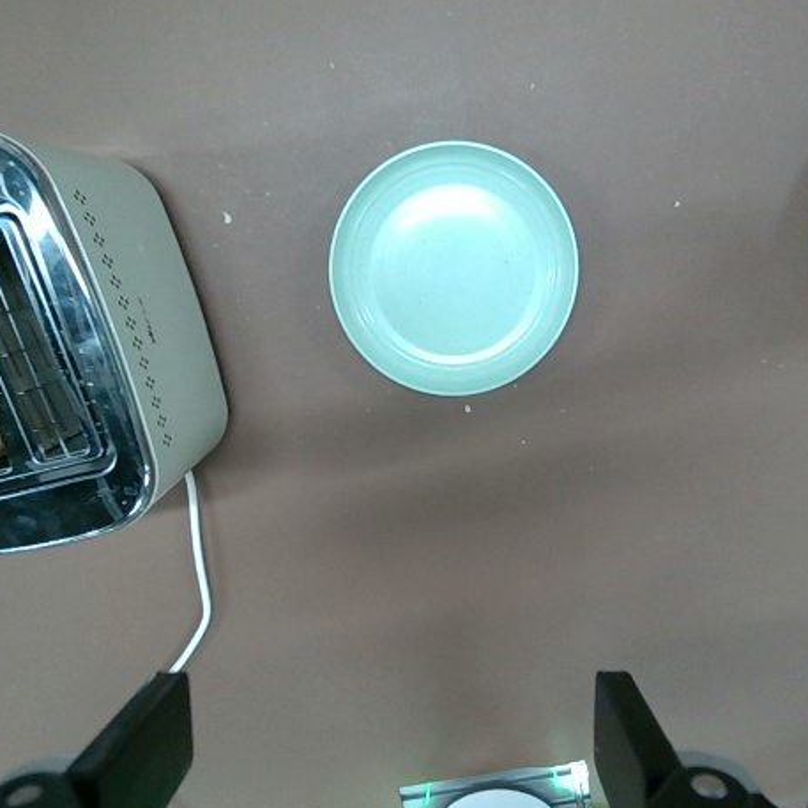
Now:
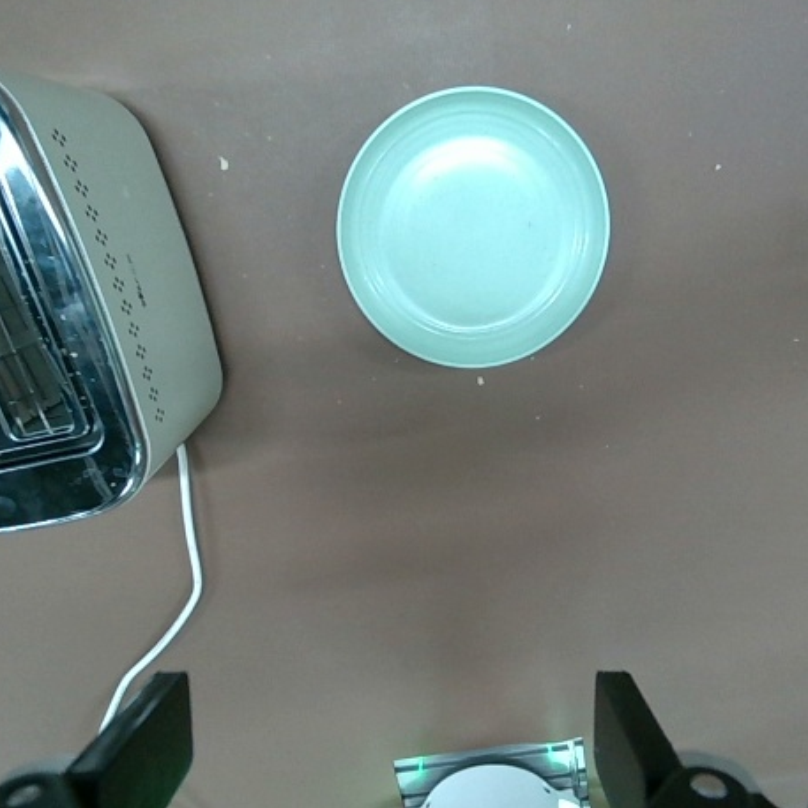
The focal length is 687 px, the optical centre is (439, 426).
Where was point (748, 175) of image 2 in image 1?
[706, 211]
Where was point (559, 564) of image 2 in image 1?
[552, 584]
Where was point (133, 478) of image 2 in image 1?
[142, 498]
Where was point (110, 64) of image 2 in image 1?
[126, 135]
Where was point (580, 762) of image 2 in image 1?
[585, 787]
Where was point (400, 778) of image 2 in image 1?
[407, 807]
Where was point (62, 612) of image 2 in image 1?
[80, 642]
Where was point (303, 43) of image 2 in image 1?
[296, 110]
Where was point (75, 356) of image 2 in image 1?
[91, 385]
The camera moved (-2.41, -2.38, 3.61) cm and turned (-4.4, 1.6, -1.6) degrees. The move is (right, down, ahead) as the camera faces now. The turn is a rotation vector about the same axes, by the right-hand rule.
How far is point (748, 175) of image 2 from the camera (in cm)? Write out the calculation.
Same point in image 1: (706, 211)
Lens distortion: small
With the camera's turn undone = (706, 211) rotated by (4.4, -1.6, 1.6) degrees = (698, 162)
Parallax in x = 698 - 748 = -50 px
Pixels from centre = 698 - 439 = 259 px
Depth = (focal length * move right - pixels from centre * move ahead) / parallax = (687 * (-2.41) - 259 * 3.61) / (-50) = (-1655.67 - 934.99) / (-50) = -2590.66 / (-50) = 51.8 cm
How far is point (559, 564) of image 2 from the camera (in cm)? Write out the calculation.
Same point in image 1: (552, 584)
Lens distortion: small
With the camera's turn undone = (552, 584) rotated by (4.4, -1.6, 1.6) degrees = (527, 532)
Parallax in x = 527 - 559 = -32 px
Pixels from centre = 527 - 439 = 88 px
Depth = (focal length * move right - pixels from centre * move ahead) / parallax = (687 * (-2.41) - 88 * 3.61) / (-32) = (-1655.67 - 317.68) / (-32) = -1973.35 / (-32) = 61.7 cm
